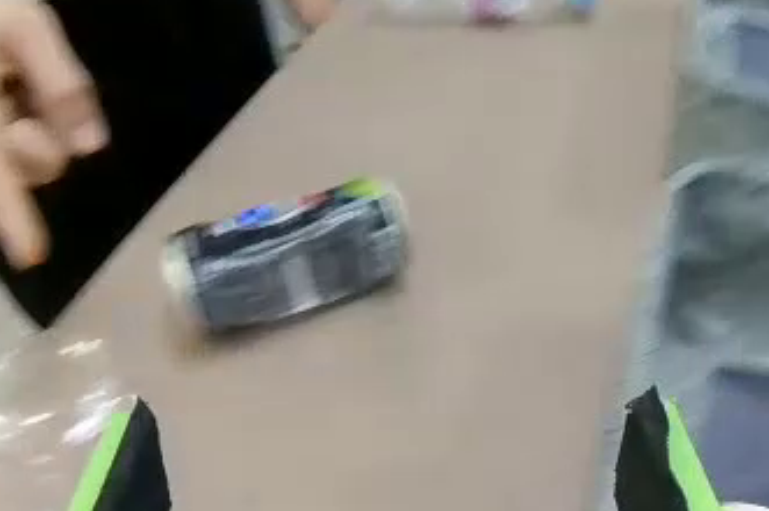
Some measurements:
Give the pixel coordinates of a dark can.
(291, 258)

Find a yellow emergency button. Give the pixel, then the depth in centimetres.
Not in the image.

